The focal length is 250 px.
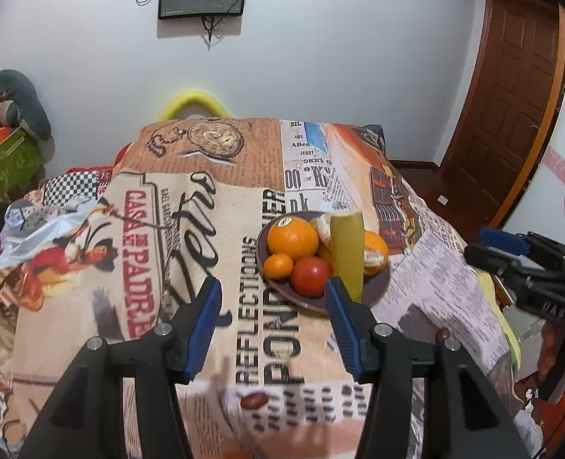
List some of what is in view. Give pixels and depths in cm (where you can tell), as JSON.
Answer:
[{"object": "dark plate", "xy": [378, 287], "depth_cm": 30.5}, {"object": "small mandarin", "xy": [279, 266], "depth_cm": 27.4}, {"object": "tomato", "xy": [311, 276], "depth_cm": 26.8}, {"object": "wooden door", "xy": [513, 123]}, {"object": "printed cloth", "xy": [194, 210], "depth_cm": 34.4}]

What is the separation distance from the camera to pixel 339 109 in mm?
1378

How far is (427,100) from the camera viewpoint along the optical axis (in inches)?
58.47

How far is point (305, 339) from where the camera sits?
256mm

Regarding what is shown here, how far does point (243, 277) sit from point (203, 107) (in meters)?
1.121

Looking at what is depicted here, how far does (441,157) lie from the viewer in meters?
1.904

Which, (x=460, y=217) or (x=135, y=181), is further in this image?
(x=460, y=217)

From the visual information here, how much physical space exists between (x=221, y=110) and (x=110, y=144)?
663 millimetres

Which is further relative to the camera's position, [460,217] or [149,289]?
[460,217]

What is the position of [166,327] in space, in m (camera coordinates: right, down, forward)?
(-0.041, 0.035, 0.075)

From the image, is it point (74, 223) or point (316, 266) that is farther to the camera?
point (74, 223)

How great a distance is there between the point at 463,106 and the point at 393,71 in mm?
865

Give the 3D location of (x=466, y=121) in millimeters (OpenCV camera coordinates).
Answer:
(1597, -902, 1510)

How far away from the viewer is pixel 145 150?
42.4 cm

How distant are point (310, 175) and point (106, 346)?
0.467 meters

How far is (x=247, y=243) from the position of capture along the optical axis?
350mm

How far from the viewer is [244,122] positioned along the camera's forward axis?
0.574 m

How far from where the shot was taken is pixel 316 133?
1.927 feet
